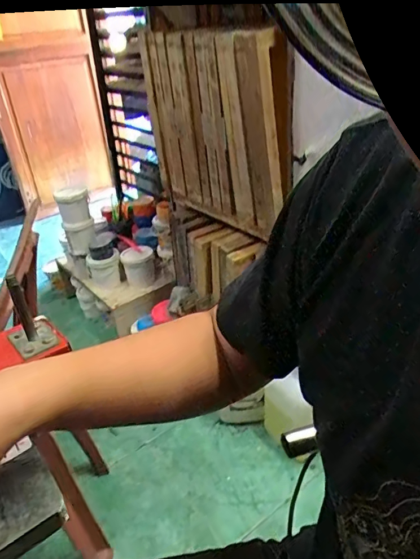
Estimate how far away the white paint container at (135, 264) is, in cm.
167.0
